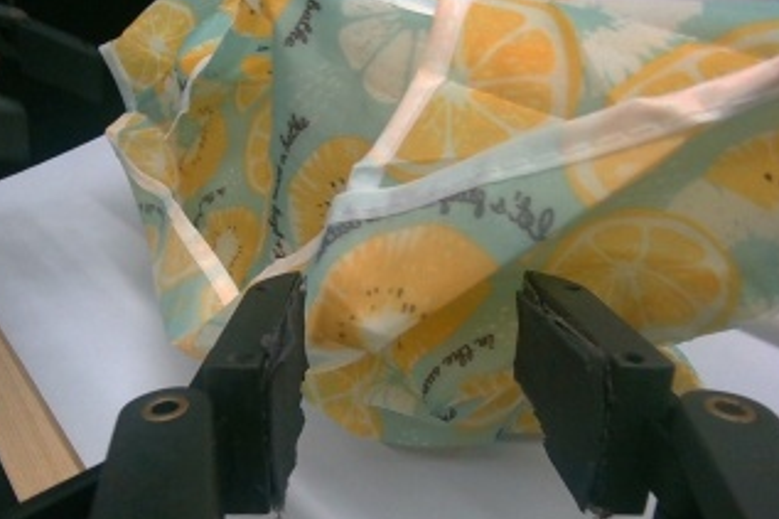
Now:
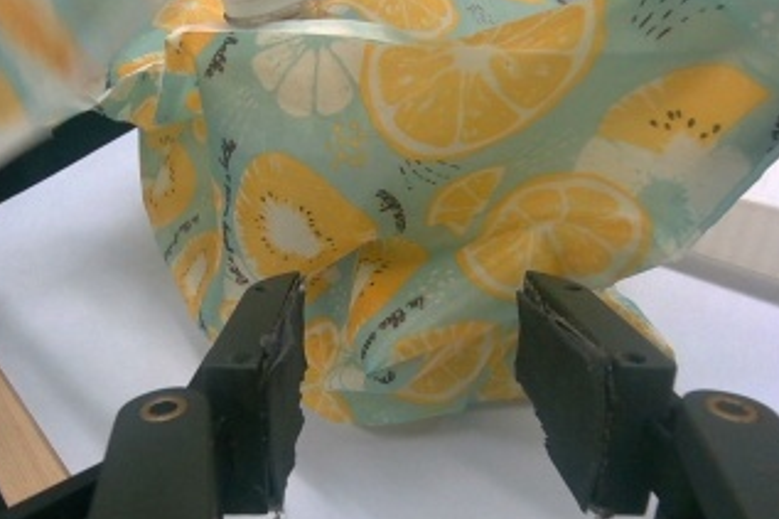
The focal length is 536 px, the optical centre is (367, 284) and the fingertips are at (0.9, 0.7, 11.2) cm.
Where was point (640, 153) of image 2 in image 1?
[744, 206]
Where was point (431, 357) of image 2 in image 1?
[490, 397]
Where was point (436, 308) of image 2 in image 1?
[507, 350]
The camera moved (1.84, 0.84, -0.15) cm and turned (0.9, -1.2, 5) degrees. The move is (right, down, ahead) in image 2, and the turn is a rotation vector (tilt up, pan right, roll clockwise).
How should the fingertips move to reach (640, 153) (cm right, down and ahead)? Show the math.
In image 1: (744, 206)
Lens distortion: small
Corrected for the turn = (744, 206) rotated by (-0.9, 1.2, -5) degrees = (752, 180)
Disparity in x = 752 - 640 = 112 px
Pixels from centre = 752 - 367 = 385 px
Depth = (focal length * move right - pixels from centre * move ahead) / disparity = (536 * 1.84 - 385 * (-0.15)) / 112 = (986.24 - (-57.75)) / 112 = 1043.99 / 112 = 9.3 cm
Right of the camera = (x - centre x) * depth / focal length = (640 - 367) * 9.3 / 536 = 4.7 cm
Down from the camera = (y - centre y) * depth / focal length = (153 - 284) * 9.3 / 536 = -2.3 cm
From the fingertips = (right, down, depth) - fingertips = (4.7, -2.3, 9.3) - (0.9, 0.7, 11.2) = (3.8, -3.0, -1.9) cm
Between the fingers? no
